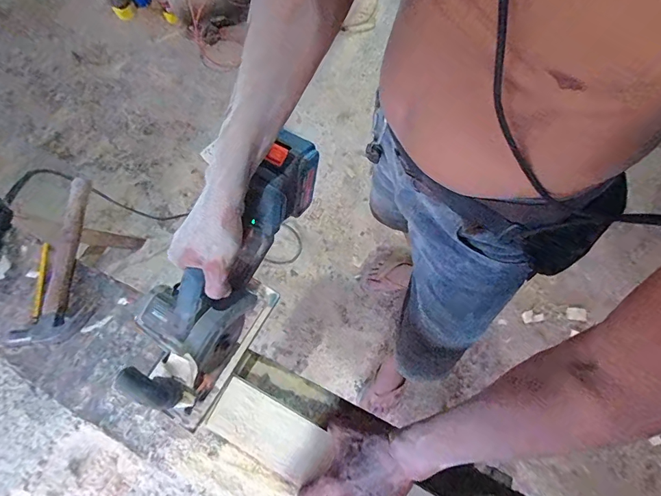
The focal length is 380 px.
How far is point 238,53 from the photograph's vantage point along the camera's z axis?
1.78 meters

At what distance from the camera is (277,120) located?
41.7cm

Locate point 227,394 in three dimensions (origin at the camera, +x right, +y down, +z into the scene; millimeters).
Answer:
(-150, 212, 563)

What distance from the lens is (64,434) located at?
4.028 feet

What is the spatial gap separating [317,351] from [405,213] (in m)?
0.84

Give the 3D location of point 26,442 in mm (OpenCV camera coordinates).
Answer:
(-956, 612, 1218)

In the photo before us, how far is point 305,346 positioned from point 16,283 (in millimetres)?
824

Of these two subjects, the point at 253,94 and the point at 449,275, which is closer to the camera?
the point at 253,94

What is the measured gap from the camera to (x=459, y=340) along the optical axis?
0.65m

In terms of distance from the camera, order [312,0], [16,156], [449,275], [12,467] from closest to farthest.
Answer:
[312,0]
[449,275]
[12,467]
[16,156]

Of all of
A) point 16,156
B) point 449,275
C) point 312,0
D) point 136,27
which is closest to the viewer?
point 312,0

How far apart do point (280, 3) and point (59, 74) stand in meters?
1.94

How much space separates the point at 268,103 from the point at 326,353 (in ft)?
3.42

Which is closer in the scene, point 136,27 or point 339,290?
point 339,290

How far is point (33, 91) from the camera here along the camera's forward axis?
1.74 meters

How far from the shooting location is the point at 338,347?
131.6 centimetres

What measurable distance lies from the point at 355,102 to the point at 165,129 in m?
0.83

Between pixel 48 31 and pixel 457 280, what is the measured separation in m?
2.29

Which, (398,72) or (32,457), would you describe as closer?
(398,72)

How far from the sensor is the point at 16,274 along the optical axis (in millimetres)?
727

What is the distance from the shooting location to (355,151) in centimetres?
160.1

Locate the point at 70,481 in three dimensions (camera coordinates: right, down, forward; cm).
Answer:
(-79.1, 71.0, 118.0)

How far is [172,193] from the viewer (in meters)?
1.54
